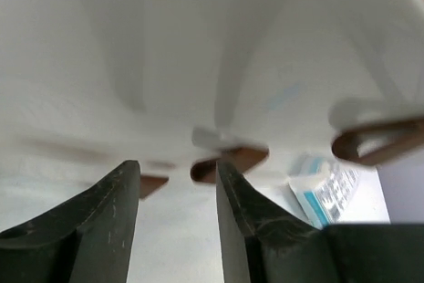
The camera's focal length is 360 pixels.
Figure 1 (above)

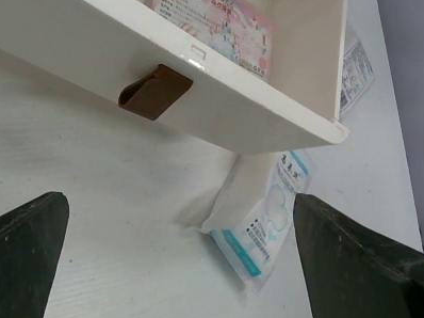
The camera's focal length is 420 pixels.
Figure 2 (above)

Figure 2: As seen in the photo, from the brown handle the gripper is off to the right.
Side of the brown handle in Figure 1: right.
